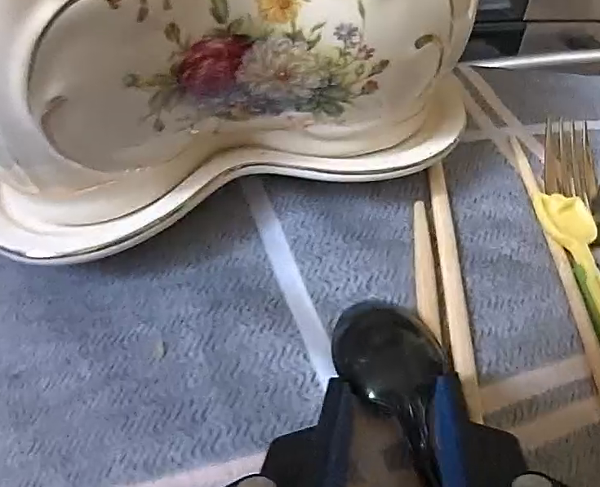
Question: For this image, determine the depth of pixel (490, 353).
Answer: 13.8 centimeters

Question: Report the point-to-point distance between pixel (260, 413) and pixel (469, 484).
Answer: 6.6 centimeters

Question: Camera-to-pixel (294, 217) range?
Answer: 17.3 centimeters

Question: Which is nearest the camera out of pixel (206, 423) and pixel (469, 484)?
Answer: Pixel (469, 484)

Question: So how far is pixel (28, 126) from pixel (206, 423)?
Answer: 8.7 centimeters

Question: What distance is there between pixel (294, 217) and pixel (489, 422)?
Answer: 9.3 centimeters

